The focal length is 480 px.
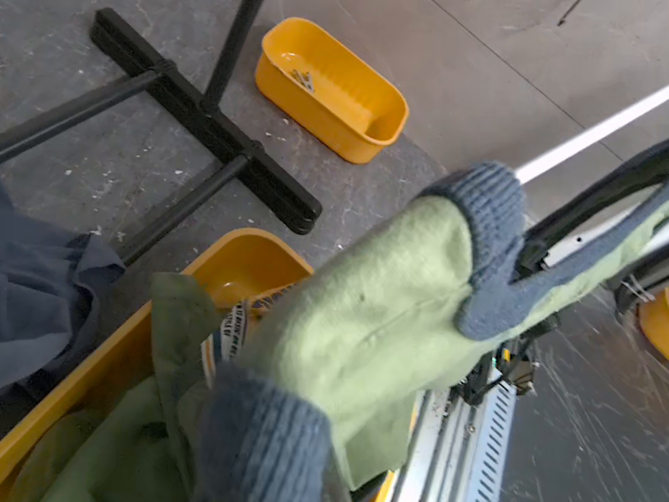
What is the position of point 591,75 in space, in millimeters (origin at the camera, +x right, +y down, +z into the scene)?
(390, -255, 749)

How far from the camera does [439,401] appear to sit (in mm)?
610

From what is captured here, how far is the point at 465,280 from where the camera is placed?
11.3 cm

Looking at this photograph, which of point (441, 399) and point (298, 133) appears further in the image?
point (298, 133)

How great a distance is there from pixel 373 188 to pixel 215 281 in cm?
32.4

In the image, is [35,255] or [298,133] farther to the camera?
[298,133]

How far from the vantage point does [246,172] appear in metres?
0.608

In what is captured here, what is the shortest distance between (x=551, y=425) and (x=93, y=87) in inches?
28.20

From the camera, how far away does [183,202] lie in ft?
1.692

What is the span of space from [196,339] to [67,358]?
9.8cm

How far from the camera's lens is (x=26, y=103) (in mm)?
507

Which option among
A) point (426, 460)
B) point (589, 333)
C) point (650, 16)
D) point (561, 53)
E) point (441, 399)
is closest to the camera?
point (426, 460)

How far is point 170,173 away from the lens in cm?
56.2

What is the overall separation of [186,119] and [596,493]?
26.70 inches

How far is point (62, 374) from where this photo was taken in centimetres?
37.0

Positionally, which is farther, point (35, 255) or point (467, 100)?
point (467, 100)

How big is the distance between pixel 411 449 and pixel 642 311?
0.577 m

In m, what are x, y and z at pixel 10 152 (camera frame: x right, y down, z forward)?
(-0.334, -0.095, 0.461)

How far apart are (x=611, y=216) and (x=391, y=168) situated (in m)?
0.503

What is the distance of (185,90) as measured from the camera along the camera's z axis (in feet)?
1.944

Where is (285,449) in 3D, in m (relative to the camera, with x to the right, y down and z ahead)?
(-0.007, 0.025, 0.070)

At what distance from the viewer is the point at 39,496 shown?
1.026 feet

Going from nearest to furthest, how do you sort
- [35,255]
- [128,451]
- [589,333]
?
1. [128,451]
2. [35,255]
3. [589,333]
